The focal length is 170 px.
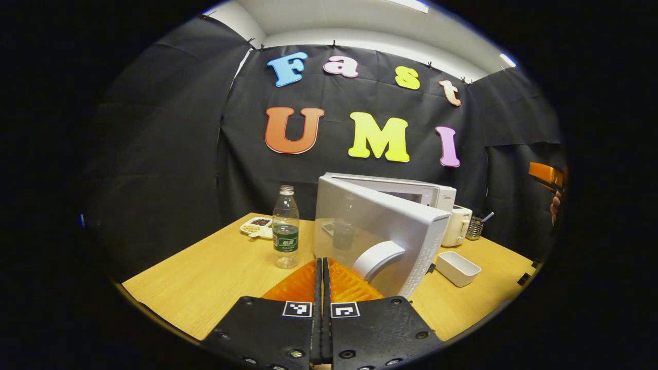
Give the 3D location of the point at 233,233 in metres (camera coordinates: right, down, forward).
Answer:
(-0.309, 0.170, 0.459)

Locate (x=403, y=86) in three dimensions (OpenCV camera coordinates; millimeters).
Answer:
(487, -736, 779)

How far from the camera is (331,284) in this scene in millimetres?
96

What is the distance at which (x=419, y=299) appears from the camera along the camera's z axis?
0.215 meters

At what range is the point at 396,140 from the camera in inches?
31.69

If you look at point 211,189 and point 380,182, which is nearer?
point 380,182

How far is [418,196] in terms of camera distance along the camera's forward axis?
40.8 centimetres

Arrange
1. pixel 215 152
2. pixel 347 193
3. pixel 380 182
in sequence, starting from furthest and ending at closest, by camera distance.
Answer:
pixel 215 152 → pixel 380 182 → pixel 347 193

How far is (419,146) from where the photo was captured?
0.795 metres

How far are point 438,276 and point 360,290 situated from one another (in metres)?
0.373

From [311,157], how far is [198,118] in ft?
2.031

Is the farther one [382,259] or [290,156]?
[290,156]

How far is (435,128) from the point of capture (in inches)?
30.41

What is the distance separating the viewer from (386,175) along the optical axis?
0.819m

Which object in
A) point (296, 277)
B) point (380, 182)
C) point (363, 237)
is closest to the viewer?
point (296, 277)

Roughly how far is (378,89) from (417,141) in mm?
419

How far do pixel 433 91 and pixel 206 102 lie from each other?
4.440 ft

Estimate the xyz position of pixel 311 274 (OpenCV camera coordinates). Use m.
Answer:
(-0.013, 0.077, 0.112)

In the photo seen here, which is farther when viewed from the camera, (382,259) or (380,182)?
(380,182)

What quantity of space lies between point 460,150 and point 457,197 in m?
0.340

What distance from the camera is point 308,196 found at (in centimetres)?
79.6

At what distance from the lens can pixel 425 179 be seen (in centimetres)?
78.8

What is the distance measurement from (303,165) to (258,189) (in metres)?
0.263
